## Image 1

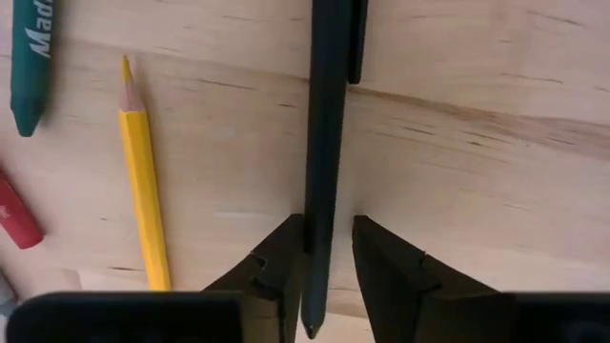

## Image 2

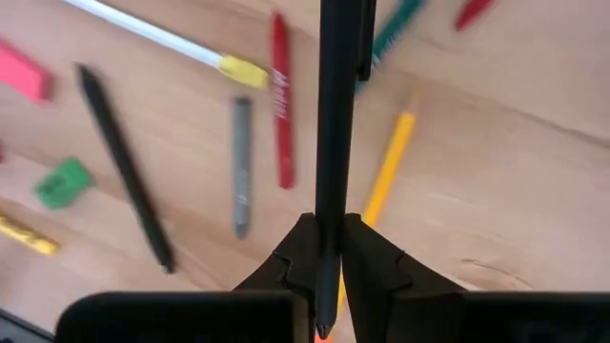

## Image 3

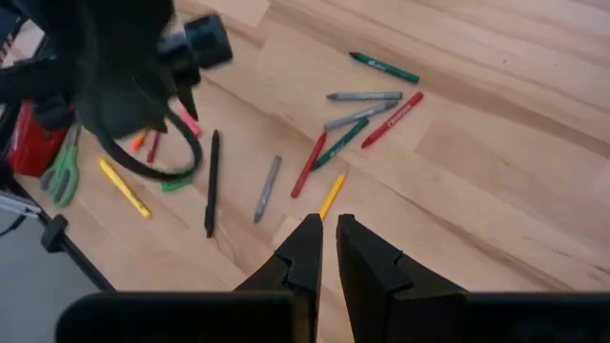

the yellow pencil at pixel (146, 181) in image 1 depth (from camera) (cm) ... 9
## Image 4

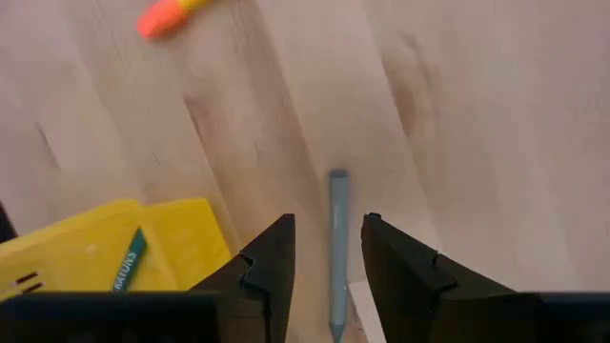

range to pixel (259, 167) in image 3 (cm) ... 40
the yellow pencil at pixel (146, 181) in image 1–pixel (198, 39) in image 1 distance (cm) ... 4
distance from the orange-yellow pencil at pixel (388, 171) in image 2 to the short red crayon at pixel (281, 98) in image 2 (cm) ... 7
